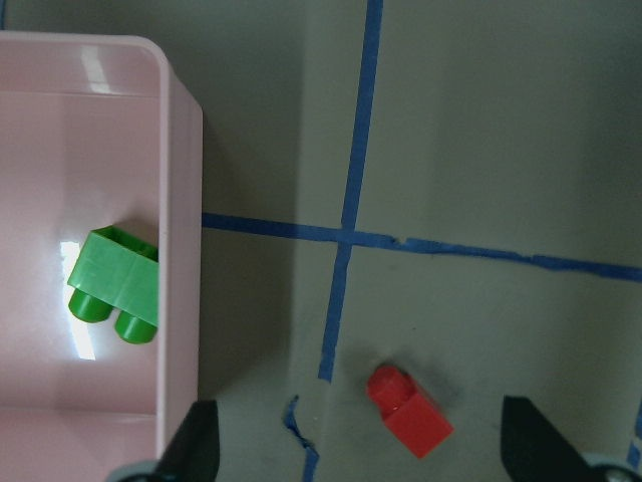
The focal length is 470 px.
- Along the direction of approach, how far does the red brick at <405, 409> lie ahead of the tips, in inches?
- Around 5.3 inches.
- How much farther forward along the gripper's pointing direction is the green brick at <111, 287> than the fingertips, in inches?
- Around 4.9 inches.
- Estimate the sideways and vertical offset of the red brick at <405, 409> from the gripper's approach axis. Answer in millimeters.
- 41 millimeters right, then 66 millimeters down.
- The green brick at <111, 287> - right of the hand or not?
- No.
